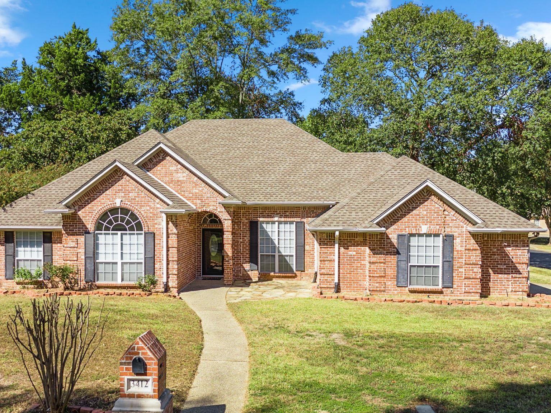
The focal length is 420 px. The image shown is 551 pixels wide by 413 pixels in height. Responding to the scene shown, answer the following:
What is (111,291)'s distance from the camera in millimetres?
14916

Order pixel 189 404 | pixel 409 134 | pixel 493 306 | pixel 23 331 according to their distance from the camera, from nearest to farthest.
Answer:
pixel 189 404 → pixel 23 331 → pixel 493 306 → pixel 409 134

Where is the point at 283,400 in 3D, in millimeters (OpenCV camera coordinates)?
(116, 3152, 6879)

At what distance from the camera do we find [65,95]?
3610 centimetres

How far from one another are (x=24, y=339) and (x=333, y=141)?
23284 mm

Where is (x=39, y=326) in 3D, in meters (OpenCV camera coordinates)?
(-3.11, 1.58, 5.36)

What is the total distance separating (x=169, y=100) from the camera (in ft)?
101

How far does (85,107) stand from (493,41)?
31.4 m

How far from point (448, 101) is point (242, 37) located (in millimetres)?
17118

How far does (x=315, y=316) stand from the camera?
12.3 meters

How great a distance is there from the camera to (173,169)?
1759cm

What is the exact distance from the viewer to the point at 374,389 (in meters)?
7.35

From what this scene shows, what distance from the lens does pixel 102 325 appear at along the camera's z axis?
34.8 ft

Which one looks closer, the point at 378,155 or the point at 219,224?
the point at 219,224

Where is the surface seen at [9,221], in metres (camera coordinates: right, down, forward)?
(-10.20, 0.56, 15.54)

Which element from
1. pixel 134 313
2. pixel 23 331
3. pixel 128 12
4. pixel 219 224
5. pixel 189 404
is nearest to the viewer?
pixel 189 404

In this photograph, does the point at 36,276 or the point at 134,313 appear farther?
the point at 36,276

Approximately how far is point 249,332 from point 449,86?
67.3 ft

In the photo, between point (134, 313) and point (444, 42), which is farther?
point (444, 42)

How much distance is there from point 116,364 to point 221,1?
31200mm

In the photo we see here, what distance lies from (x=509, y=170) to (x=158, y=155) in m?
20.5

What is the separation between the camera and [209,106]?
3343cm

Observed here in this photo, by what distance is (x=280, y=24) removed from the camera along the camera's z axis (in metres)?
34.4
